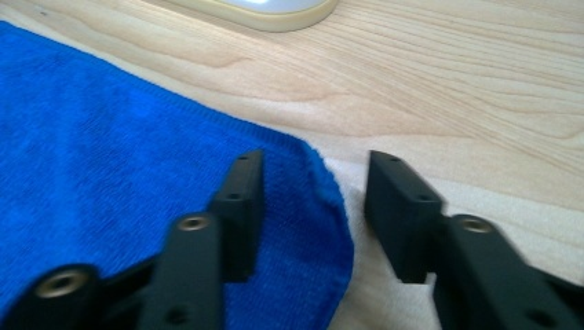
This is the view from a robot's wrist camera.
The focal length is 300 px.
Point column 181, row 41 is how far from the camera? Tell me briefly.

Estimated at 16 centimeters.

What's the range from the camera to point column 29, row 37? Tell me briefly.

It's roughly 17 centimeters from the lens.

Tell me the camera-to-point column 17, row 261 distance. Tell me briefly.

10 centimeters or so.

